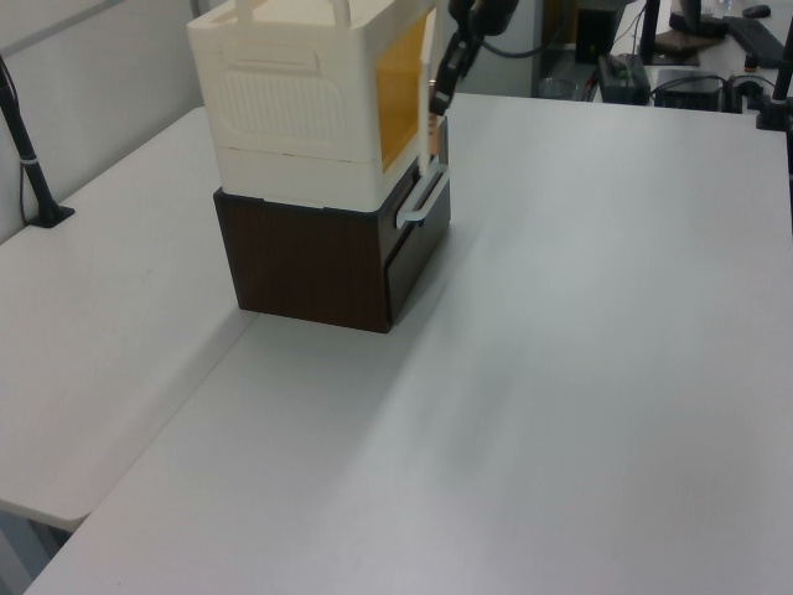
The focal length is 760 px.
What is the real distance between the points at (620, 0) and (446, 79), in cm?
22.9
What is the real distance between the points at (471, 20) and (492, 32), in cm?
3.0
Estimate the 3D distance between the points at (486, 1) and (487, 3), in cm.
0.2
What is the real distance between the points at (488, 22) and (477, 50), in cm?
4.5
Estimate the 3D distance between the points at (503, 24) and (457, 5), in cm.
5.7
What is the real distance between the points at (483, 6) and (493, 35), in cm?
3.9
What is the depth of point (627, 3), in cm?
74.6
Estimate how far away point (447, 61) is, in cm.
87.5
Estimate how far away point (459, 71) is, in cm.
87.8
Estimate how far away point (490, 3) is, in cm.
84.3
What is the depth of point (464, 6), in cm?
85.8
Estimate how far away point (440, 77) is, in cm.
90.3
